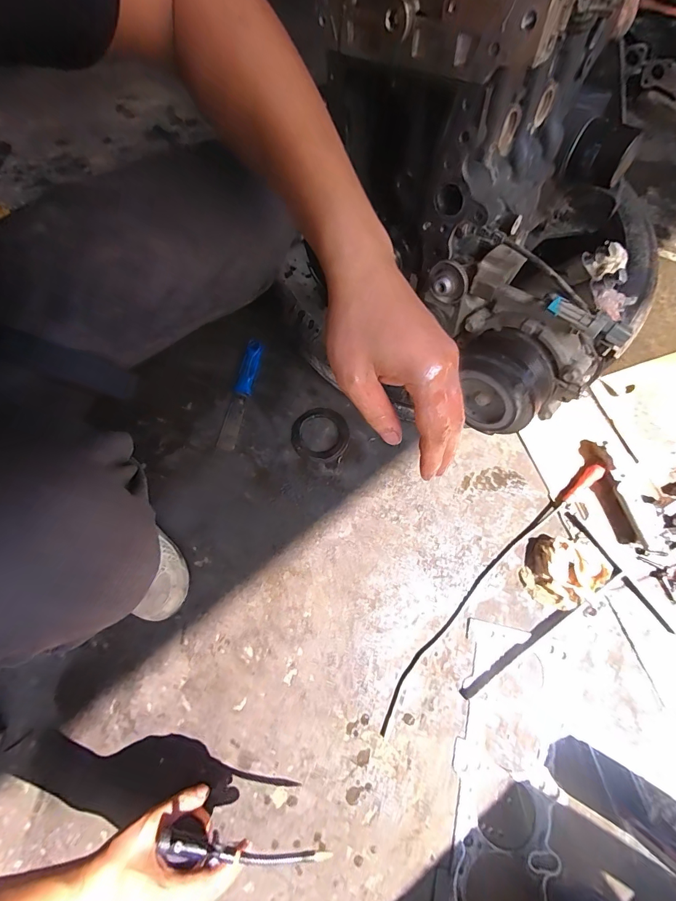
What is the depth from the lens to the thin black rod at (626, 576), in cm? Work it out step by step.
Edges: (566, 509), (675, 630)
Real size parallel to the image plane ≈ 24.2 cm
Size in pixels = √((675 - 566)² + (630 - 509)²) = 163 px
Focal length ≈ 380 px
Distance = focal length × real size / size in pixels = 380 × 24.2 / 163 = 56.4 cm
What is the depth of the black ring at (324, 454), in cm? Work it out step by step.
Edges: (290, 435), (350, 435)
Real size parallel to the image plane ≈ 10.1 cm
Size in pixels = 350 - 290 = 60 px
Distance = focal length × real size / size in pixels = 380 × 10.1 / 60 = 64.0 cm
